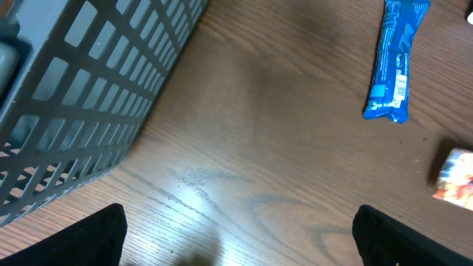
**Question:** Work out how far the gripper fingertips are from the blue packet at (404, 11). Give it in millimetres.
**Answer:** 421

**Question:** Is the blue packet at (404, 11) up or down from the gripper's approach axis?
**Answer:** up

